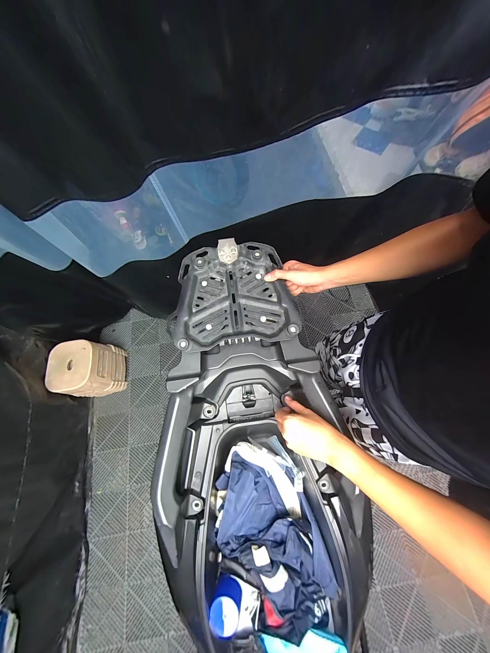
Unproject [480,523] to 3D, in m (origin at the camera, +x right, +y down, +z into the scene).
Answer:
(0.277, 0.232, 0.247)

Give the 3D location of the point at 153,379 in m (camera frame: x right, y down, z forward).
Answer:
(-0.595, 0.345, 1.359)

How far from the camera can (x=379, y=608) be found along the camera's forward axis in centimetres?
98.2

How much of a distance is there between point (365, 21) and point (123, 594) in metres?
2.226

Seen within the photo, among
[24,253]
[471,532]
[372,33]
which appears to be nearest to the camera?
[471,532]

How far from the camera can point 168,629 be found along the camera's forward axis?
975mm

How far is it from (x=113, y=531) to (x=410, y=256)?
5.662 feet

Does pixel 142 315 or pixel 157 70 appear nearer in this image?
pixel 157 70

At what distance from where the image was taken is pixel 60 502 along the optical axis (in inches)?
41.13

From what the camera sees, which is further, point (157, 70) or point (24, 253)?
point (24, 253)

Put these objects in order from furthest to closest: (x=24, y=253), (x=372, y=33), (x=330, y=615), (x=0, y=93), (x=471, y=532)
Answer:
(x=24, y=253) → (x=330, y=615) → (x=372, y=33) → (x=0, y=93) → (x=471, y=532)

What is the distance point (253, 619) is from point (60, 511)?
1111 millimetres

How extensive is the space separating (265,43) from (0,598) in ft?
5.603

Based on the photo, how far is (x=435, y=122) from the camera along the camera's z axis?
1637 mm

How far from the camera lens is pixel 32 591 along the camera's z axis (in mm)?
841

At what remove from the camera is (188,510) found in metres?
0.461

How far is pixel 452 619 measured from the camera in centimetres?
94.1

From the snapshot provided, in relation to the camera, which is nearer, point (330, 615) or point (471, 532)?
point (471, 532)

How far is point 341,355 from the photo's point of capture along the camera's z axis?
587 millimetres

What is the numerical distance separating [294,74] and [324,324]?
3.981 ft

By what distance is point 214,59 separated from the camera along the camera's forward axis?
41.8cm

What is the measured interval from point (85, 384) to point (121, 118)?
3.576 ft

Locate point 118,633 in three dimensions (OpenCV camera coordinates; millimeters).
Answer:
(-589, 1434, 976)
